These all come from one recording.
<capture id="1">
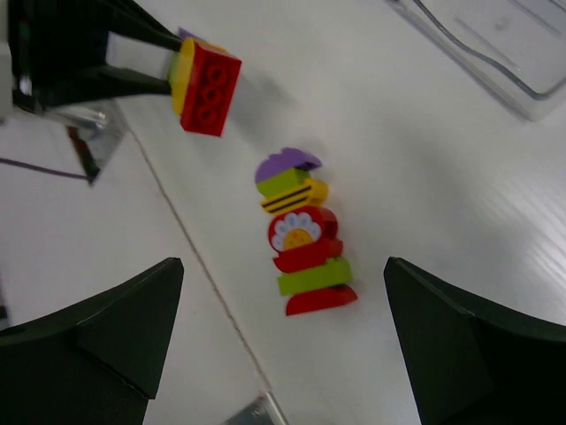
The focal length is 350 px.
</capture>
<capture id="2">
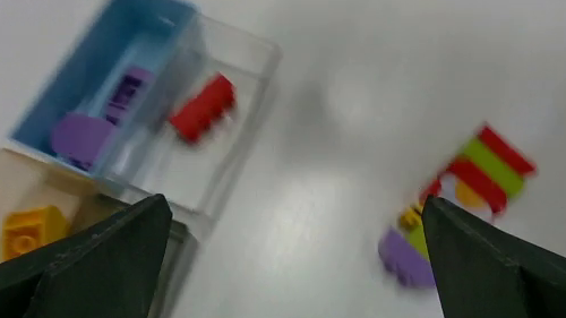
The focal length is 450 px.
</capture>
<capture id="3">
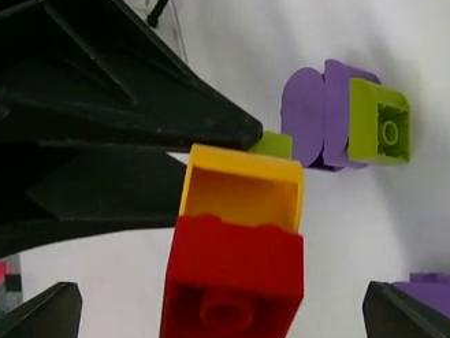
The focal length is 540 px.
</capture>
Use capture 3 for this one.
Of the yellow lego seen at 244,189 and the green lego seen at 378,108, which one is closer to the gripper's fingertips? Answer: the yellow lego
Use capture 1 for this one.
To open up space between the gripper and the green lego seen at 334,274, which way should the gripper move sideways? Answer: left
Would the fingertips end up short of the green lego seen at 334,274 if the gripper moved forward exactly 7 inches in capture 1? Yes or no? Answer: no
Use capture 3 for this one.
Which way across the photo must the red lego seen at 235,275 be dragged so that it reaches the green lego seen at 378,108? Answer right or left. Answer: right
